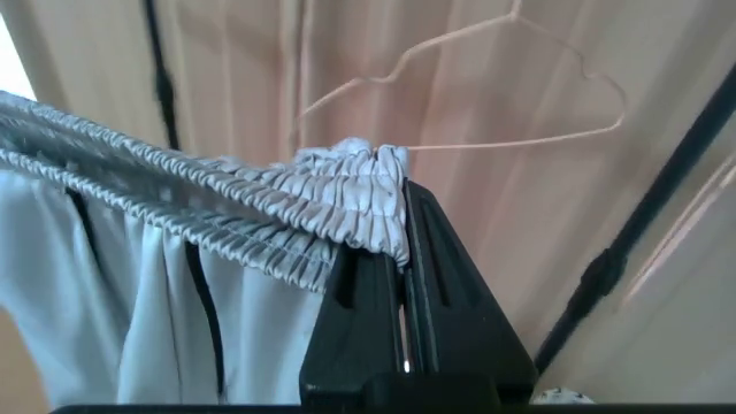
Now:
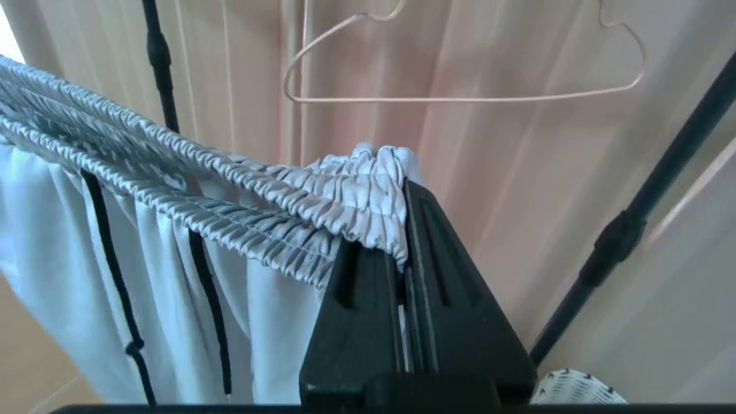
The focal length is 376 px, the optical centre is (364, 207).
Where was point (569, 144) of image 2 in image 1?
[558, 171]
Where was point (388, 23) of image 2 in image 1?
[383, 56]
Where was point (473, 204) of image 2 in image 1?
[466, 226]
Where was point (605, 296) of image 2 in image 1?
[595, 315]
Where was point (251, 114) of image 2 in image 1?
[250, 138]
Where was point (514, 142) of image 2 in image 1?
[505, 168]
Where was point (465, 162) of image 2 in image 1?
[458, 187]
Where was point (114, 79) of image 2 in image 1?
[114, 102]
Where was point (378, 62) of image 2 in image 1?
[374, 92]
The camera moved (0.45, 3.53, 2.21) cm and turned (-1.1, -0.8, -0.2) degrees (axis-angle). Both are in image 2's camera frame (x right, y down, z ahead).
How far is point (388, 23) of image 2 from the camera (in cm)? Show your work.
Match in image 1: (383, 56)
Lens distortion: small
Corrected for the turn = (383, 56) rotated by (1.1, 0.8, 0.2) degrees = (389, 48)
Parallax in y = 48 - 23 = 25 px
Pixels from centre = 48 - 207 = -159 px
Depth = (focal length × move down - pixels from centre × move ahead) / parallax = (376 × 3.53 - (-159) × 2.21) / 25 = (1327.28 - (-351.39)) / 25 = 1678.67 / 25 = 67.1 cm
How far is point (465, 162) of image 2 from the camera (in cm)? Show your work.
Match in image 1: (458, 187)
Lens distortion: small
Corrected for the turn = (458, 187) rotated by (1.1, 0.8, 0.2) degrees = (464, 180)
Parallax in y = 180 - 162 = 18 px
Pixels from centre = 180 - 207 = -27 px
Depth = (focal length × move down - pixels from centre × move ahead) / parallax = (376 × 3.53 - (-27) × 2.21) / 18 = (1327.28 - (-59.67)) / 18 = 1386.95 / 18 = 77.1 cm
